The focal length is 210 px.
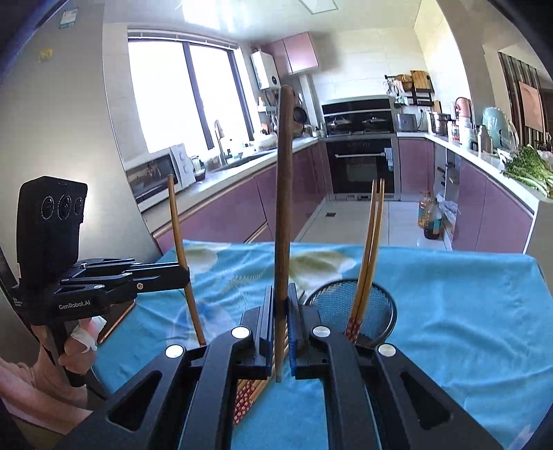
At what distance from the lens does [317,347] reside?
7.5 cm

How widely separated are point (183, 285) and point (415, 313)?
28.9 cm

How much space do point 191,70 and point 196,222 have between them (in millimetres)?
1627

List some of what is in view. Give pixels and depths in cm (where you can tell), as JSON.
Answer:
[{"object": "oven", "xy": [361, 166], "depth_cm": 217.0}, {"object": "black mesh holder", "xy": [384, 305]}, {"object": "darker brown chopstick", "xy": [283, 194]}]

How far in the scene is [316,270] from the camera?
37.6 cm

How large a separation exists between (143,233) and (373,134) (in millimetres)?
2262

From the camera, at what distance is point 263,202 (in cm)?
134.1

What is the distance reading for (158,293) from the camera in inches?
16.42

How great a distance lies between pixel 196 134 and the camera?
5.268 ft

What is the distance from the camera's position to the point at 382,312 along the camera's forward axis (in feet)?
0.578

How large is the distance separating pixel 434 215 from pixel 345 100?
1782mm

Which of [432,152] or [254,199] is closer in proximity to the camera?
[254,199]

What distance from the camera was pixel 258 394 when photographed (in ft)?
0.660

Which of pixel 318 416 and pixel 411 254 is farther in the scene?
pixel 411 254

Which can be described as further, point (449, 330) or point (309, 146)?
point (309, 146)

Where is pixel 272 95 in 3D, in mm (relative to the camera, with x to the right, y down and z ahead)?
(-67, -1866, 2296)

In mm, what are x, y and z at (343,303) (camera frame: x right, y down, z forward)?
(67, 66, 205)

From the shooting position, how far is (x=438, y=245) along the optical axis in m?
1.362
